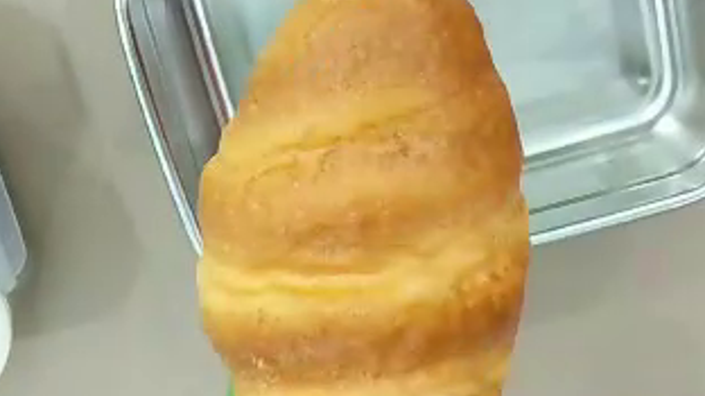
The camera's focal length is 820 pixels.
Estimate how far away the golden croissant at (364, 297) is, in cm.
11.2
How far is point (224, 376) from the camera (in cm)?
33.3
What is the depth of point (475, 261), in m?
0.104
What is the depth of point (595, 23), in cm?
28.4
